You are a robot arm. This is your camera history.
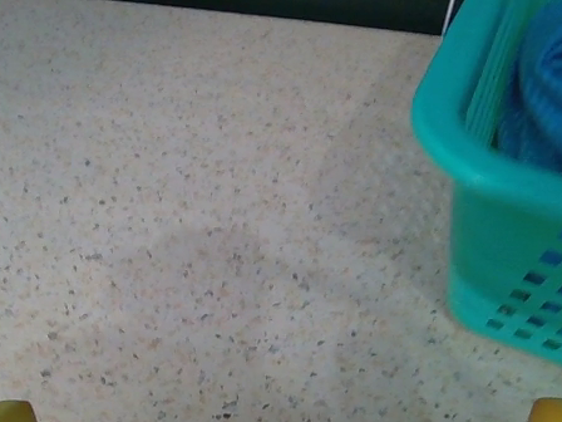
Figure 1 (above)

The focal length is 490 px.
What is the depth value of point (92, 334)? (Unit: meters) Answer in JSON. {"result_m": 0.20}
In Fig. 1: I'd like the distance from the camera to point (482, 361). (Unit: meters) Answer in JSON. {"result_m": 0.20}
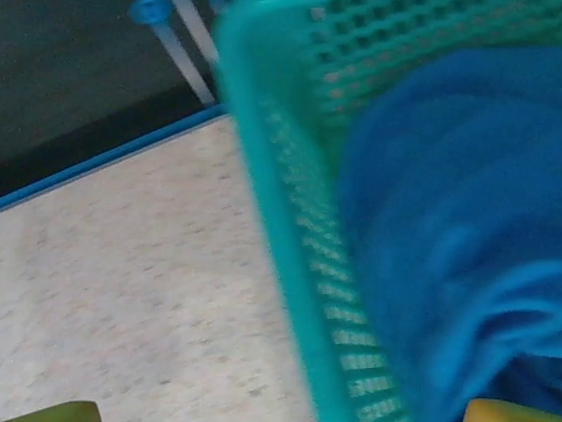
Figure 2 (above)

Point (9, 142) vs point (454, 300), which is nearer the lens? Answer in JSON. {"result": "point (454, 300)"}
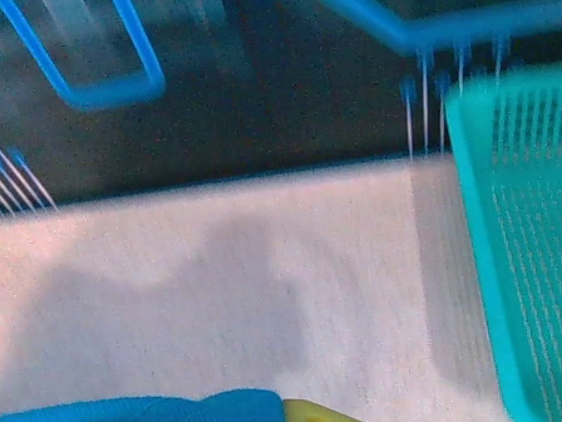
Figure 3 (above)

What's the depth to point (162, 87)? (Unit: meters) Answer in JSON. {"result_m": 0.56}
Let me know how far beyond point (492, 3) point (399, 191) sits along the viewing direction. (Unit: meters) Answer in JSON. {"result_m": 0.09}
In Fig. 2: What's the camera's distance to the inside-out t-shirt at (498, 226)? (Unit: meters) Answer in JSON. {"result_m": 0.19}
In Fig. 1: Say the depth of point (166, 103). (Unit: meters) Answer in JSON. {"result_m": 0.33}
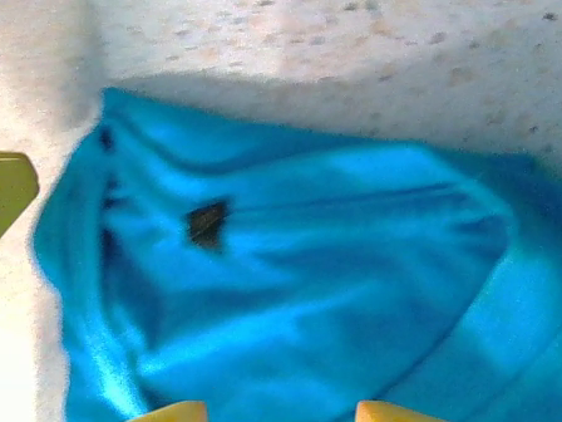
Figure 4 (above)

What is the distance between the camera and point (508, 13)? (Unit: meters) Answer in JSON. {"result_m": 0.12}
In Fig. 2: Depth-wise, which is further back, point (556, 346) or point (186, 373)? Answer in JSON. {"result": "point (186, 373)"}
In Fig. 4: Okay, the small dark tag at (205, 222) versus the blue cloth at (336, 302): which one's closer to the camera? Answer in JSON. {"result": "blue cloth"}
